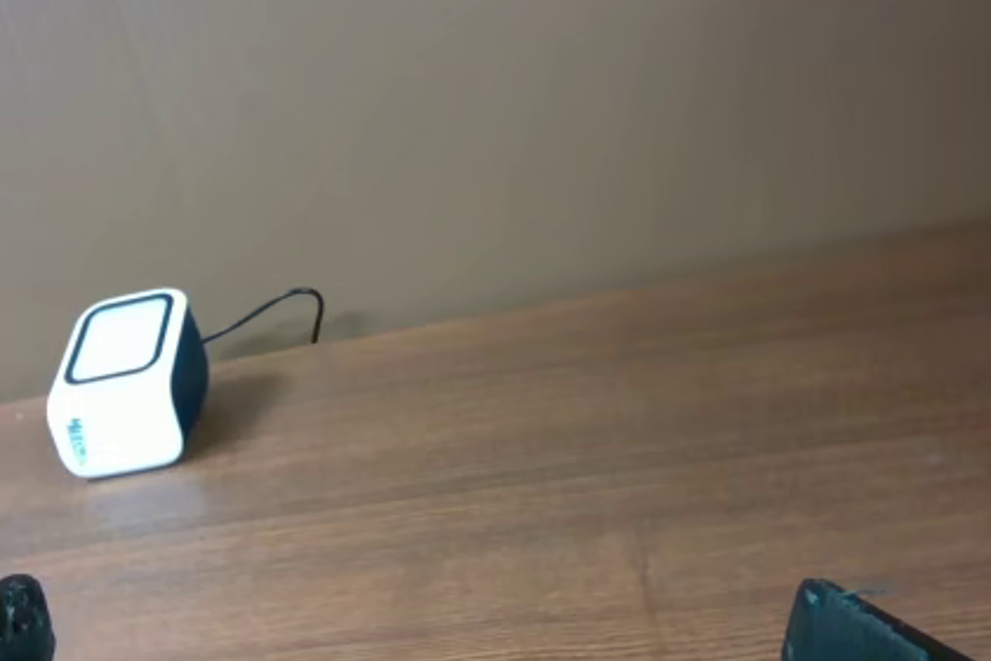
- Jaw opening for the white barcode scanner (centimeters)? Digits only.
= 10.9
